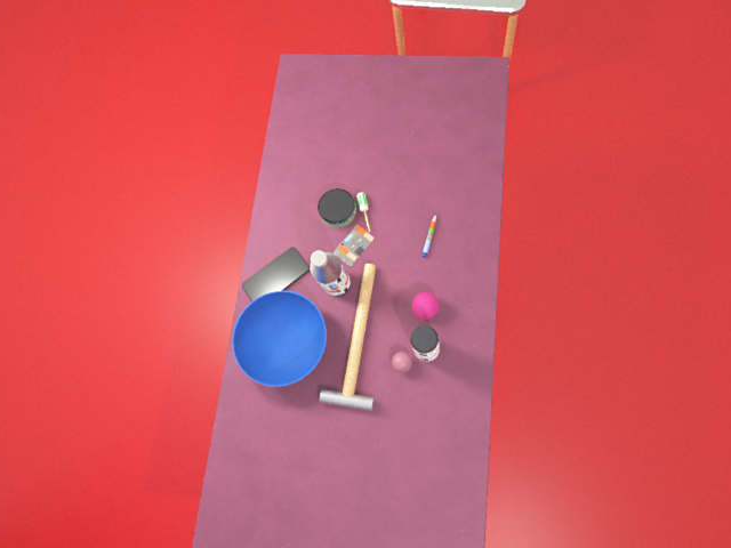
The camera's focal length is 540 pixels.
Q: Please determine whether the card at (353, 246) is closer to the camera than the bottle at (330, 273).
A: No.
Q: Compare point (118, 276) with the bowl at (279, 338): which one is closer to the camera?
A: bowl at (279, 338)
Q: Estimate, in the real 3D scene, the distance from the ball at (425, 305) to point (275, 332). (Unit: centimeters) Just the number.
A: 33.6
